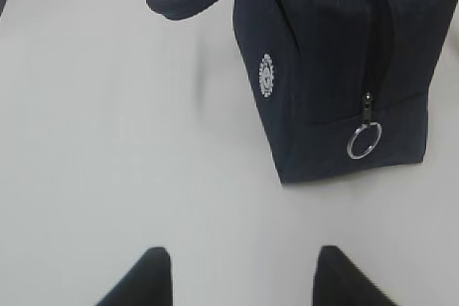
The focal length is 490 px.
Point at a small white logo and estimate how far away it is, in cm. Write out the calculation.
Position in the image: (266, 69)
Edges: (267, 54), (267, 97)
Apparent span = 97 - 54 = 43 px
Real span ≈ 3.0 cm
Distance from the camera = focal length × real span / apparent span = 490 × 3.0 / 43 = 34.2 cm
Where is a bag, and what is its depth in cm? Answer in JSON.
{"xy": [344, 14], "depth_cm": 23.4}
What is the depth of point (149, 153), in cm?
36.2
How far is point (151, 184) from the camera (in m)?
0.34
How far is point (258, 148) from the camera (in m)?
0.35
